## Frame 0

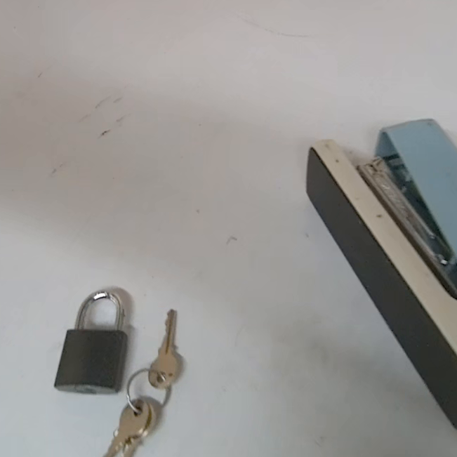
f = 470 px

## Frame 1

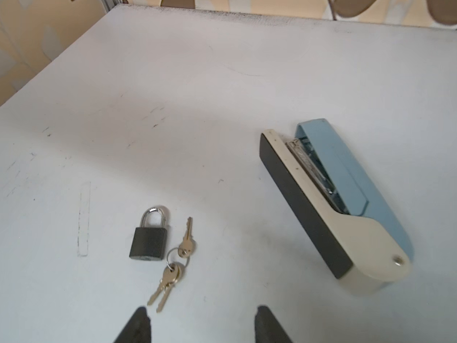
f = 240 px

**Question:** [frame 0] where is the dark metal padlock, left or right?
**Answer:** Left.

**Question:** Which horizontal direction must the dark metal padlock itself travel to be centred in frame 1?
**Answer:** Right.

